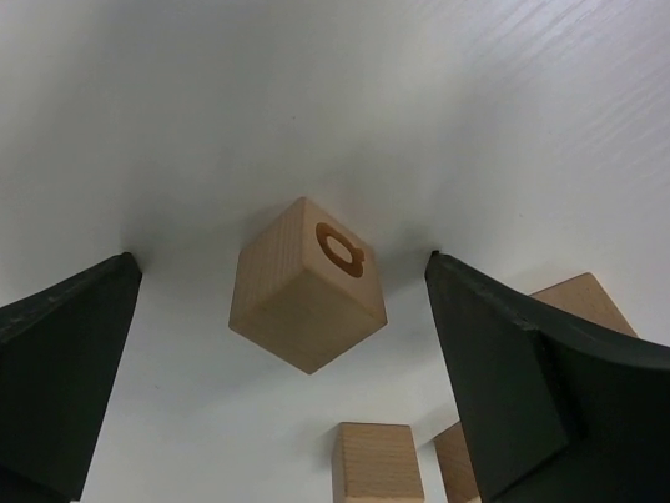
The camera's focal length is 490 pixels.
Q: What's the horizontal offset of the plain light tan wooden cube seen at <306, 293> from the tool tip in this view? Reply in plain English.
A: It comes to 8 millimeters to the right.
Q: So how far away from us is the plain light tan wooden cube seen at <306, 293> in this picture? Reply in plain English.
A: Depth: 117 millimeters.
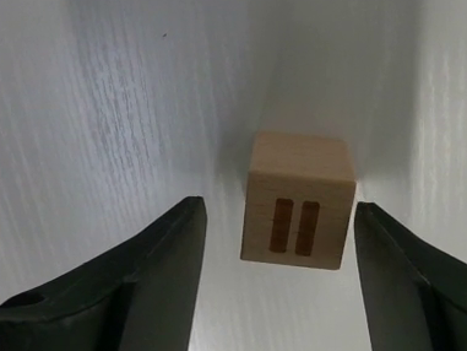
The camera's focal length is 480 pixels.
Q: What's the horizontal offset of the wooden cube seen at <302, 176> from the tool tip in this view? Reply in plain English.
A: It comes to 7 millimeters to the right.
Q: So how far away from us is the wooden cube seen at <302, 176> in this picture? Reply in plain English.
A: Depth: 130 millimeters.
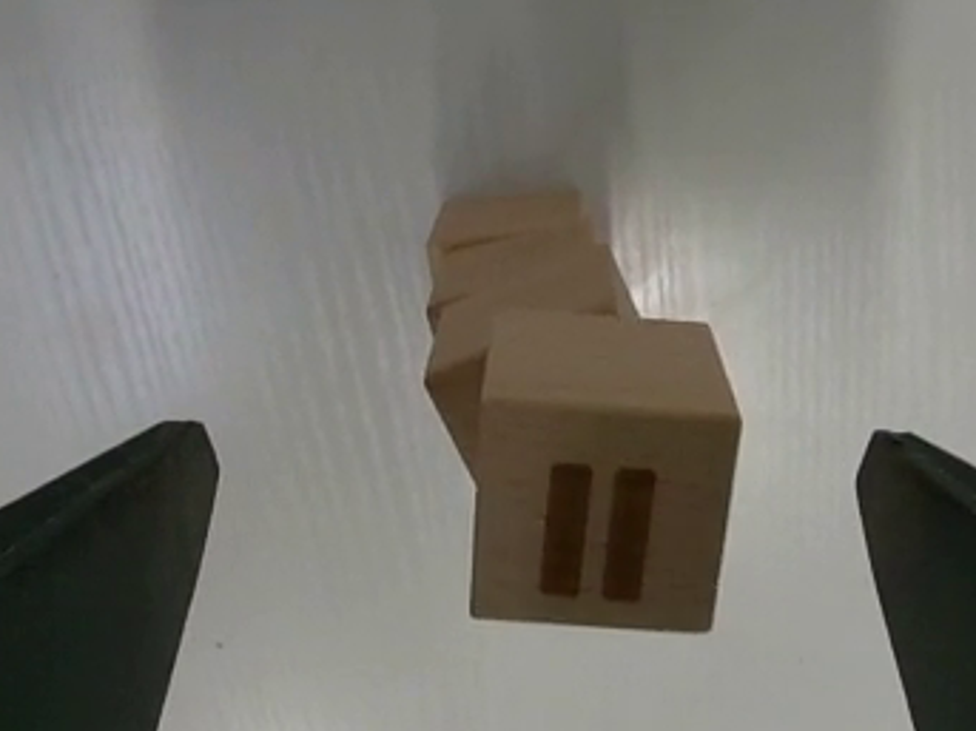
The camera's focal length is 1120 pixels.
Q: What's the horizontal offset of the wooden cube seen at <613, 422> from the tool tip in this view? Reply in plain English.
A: It comes to 10 millimeters to the right.
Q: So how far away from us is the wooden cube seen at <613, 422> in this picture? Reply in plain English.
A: Depth: 128 millimeters.
